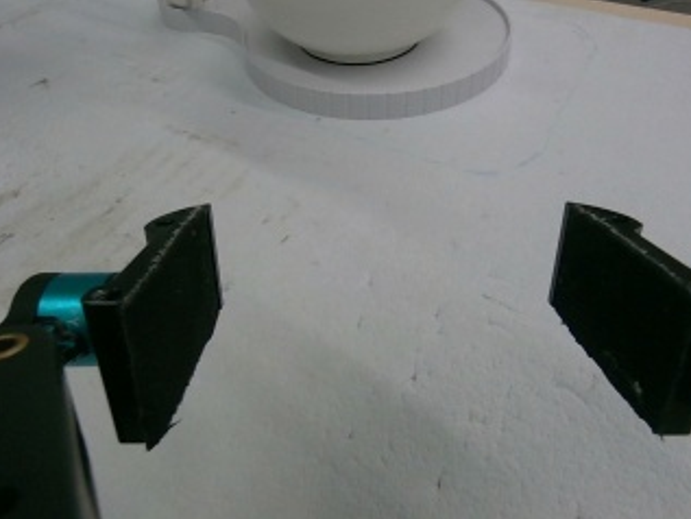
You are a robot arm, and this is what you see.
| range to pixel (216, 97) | 27.6 cm |
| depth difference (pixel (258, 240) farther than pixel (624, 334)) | 11.1 cm |
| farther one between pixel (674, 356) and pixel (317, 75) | pixel (317, 75) |
